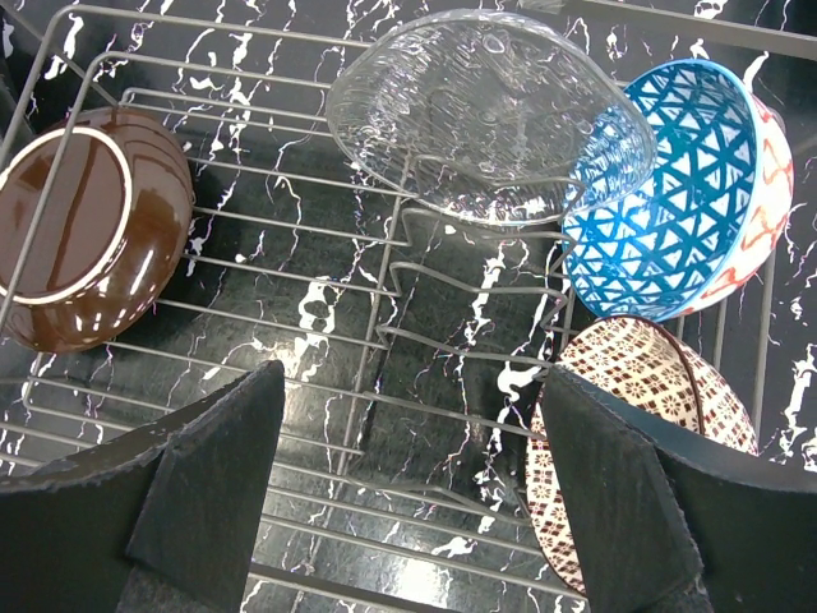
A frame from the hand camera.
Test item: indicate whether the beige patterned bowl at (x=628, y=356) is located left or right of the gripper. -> From what I can see, right.
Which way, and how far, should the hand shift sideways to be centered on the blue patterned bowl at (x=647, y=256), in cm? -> Estimate: 12.9 centimetres right.
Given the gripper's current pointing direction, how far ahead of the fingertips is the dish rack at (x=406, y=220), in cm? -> About 17.0 centimetres along the axis.
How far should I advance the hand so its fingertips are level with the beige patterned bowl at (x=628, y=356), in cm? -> Approximately 5.6 centimetres.
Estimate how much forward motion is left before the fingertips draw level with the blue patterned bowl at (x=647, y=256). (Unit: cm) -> Roughly 11.6 centimetres.
